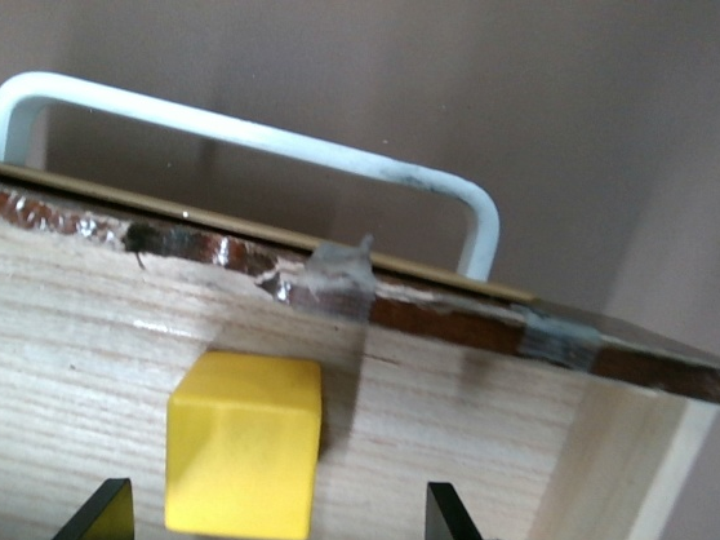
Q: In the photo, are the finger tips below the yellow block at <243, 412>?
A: Yes.
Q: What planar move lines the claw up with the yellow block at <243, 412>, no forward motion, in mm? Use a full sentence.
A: Lining up the fingers on the yellow block at <243, 412> means moving them 12 millimeters left and 28 millimeters up.
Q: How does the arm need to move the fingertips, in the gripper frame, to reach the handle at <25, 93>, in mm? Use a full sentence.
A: The gripper-frame move from the fingertips to the handle at <25, 93> is 79 millimeters left, 128 millimeters up and 4 millimeters forward.
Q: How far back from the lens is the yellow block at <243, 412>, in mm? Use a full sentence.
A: The yellow block at <243, 412> appears at a camera distance of 158 millimeters.
